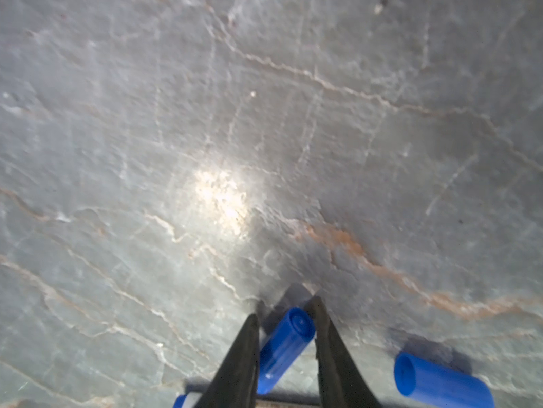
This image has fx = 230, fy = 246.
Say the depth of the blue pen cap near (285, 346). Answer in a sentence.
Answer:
I'd say 9.1 cm.
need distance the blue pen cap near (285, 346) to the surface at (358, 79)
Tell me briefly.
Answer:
roughly 9.2 cm
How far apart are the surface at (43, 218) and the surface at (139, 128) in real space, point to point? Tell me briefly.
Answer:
Best guess: 5.9 cm.
